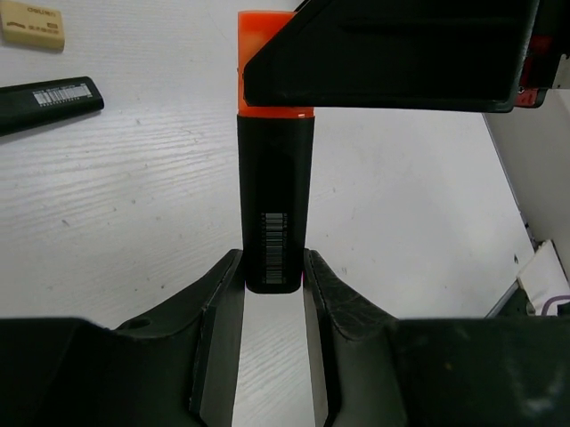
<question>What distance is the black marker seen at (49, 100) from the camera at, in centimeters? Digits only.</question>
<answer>21.4</answer>
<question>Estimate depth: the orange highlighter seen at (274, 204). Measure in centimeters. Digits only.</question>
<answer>13.0</answer>
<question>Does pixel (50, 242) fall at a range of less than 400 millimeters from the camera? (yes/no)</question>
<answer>Yes.</answer>
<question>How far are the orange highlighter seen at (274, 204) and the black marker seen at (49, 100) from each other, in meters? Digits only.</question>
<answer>0.179</answer>
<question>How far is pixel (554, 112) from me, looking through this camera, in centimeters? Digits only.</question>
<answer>61.6</answer>
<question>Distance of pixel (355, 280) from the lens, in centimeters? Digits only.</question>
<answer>35.4</answer>
